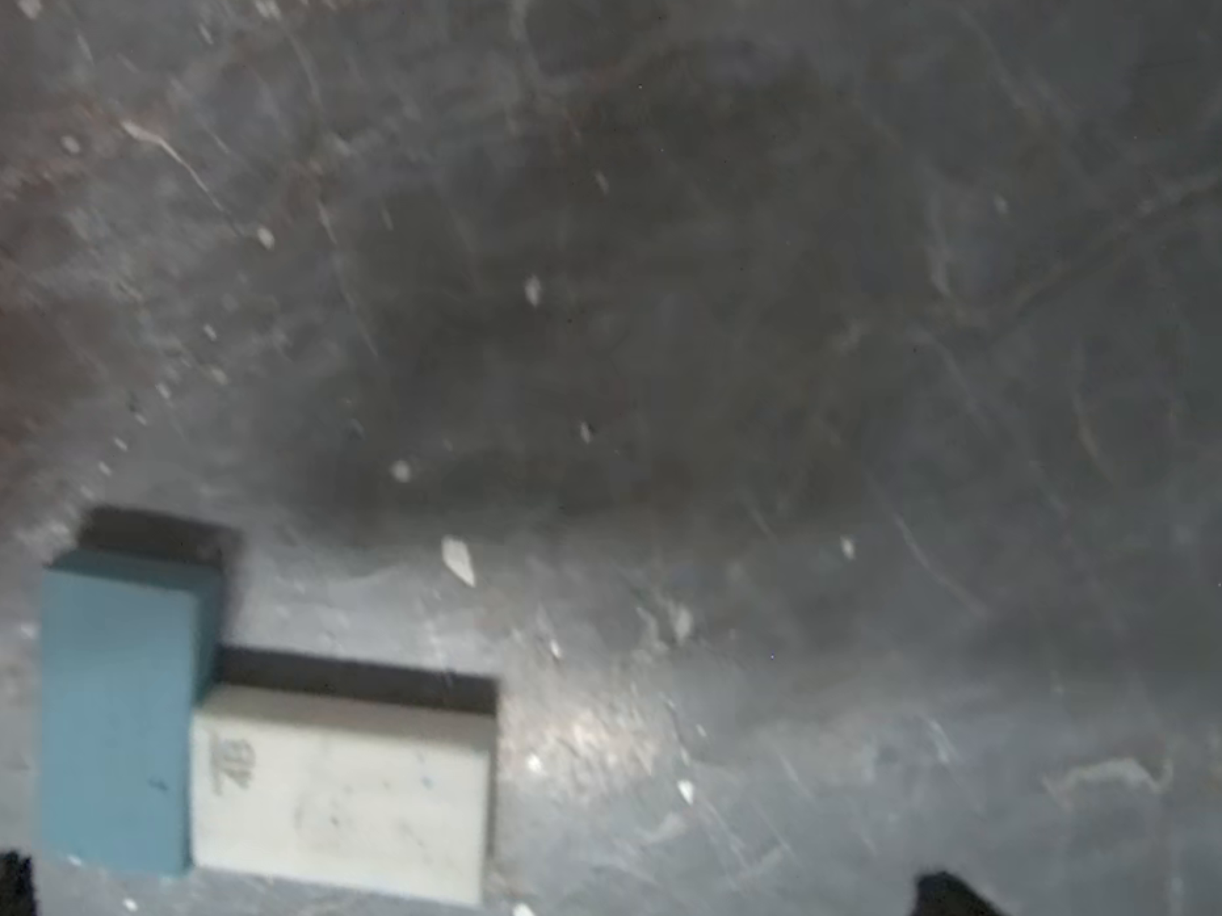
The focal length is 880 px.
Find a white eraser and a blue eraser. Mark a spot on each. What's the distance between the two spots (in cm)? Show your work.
White eraser: at (336, 788), depth ≈ 13.0 cm
Blue eraser: at (126, 608), depth ≈ 12.9 cm
Gap across the image ≈ 3.9 cm
Depth gap = 13.0 - 12.9 = 0.1 cm
Straight-line distance = √(gap across the image² + depth gap²) = √(3.9² + 0.1²) = 3.9 cm
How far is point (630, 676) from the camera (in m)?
0.132
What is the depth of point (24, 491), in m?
0.138
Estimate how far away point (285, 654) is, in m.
0.138
